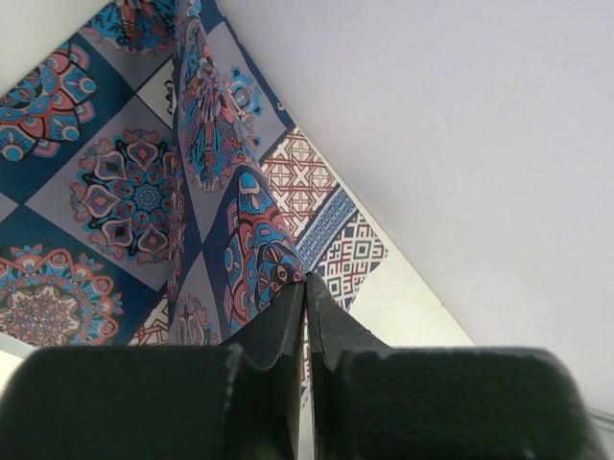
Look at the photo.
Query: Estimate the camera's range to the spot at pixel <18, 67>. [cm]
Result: 24.5
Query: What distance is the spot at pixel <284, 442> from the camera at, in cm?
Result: 7.1
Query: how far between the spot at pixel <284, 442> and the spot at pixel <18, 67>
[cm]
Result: 29.6
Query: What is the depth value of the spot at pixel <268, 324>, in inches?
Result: 3.6
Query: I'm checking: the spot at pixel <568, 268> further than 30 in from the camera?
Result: no
